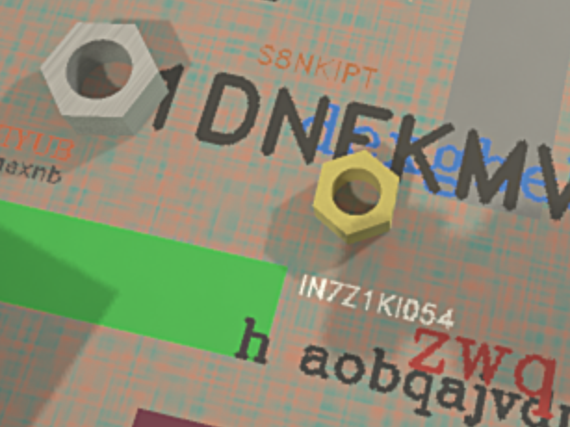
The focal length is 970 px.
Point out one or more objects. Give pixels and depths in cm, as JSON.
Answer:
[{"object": "nut", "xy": [348, 173], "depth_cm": 24.3}]

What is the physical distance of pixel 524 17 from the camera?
0.845ft

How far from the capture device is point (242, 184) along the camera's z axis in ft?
0.825

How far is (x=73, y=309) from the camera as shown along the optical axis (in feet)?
0.810

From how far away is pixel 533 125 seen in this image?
24.9 centimetres

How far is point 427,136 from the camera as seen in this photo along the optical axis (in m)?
0.251

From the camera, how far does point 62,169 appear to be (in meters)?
0.257
